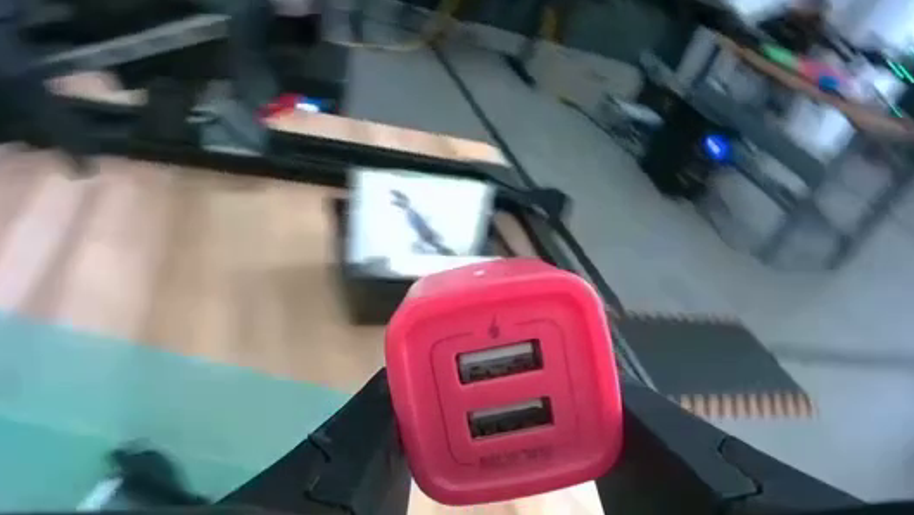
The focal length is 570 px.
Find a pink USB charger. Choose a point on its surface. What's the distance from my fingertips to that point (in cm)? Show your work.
Where the fingertips would meet: at (511, 396), depth ~ 10.9 cm
Pink USB charger: at (500, 346), depth ~ 8.6 cm
Forward = object depth - fingertip depth = 8.6 - 10.9 = -2.3 cm
Right of the fingertips ~ -0.4 cm
Down from the fingertips ~ -1.1 cm
Total distance = sqrt(forward**2 + right**2 + down**2) = sqrt((-2.3)**2 + (-0.4)**2 + (-1.1)**2) = 2.6 cm
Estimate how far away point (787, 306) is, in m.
2.629
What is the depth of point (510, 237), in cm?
59.4
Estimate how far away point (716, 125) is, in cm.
305.7
